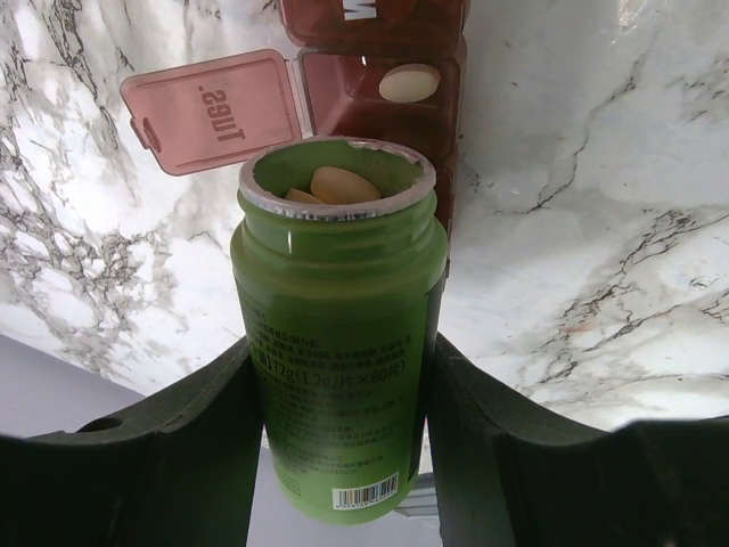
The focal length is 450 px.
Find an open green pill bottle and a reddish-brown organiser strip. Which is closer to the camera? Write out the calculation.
Open green pill bottle: at (338, 331), depth ~ 9.0 cm
Reddish-brown organiser strip: at (439, 107), depth ~ 11.6 cm
Compare the depths: 9.0 < 11.6
Closer to the camera: open green pill bottle
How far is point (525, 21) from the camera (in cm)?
10.2
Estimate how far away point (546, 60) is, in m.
0.108
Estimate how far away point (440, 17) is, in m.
0.086
